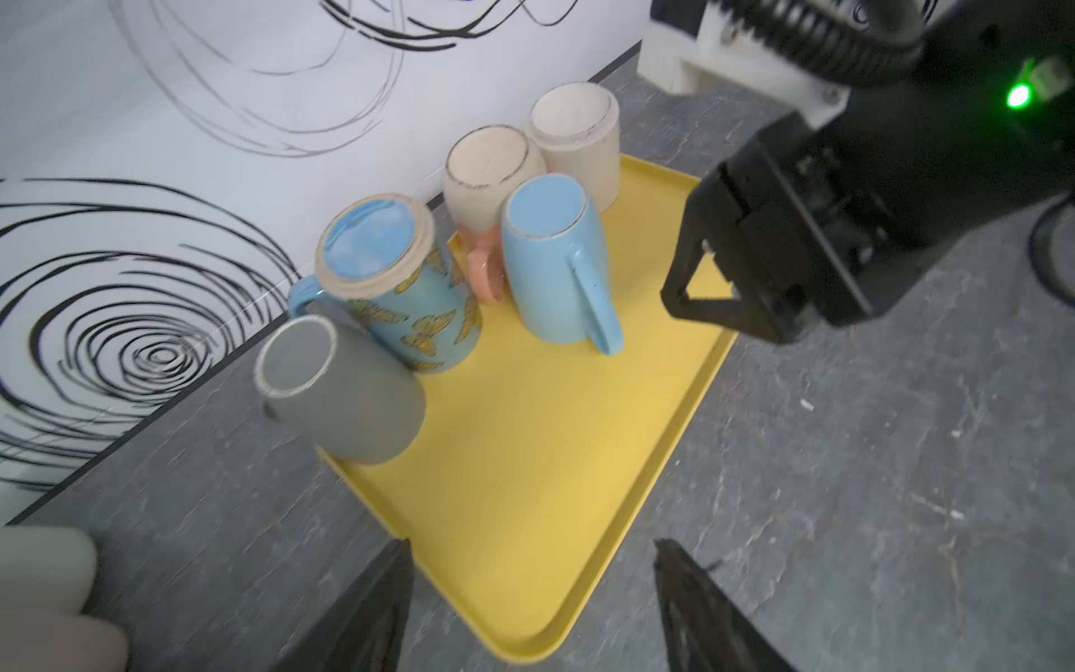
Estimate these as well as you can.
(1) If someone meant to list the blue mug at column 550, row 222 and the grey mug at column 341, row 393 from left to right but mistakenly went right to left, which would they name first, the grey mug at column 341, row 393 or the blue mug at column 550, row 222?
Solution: the blue mug
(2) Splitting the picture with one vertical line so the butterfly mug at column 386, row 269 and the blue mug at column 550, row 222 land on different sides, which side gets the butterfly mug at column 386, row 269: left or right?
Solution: left
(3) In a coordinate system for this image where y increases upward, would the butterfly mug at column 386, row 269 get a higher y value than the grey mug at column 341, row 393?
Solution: yes
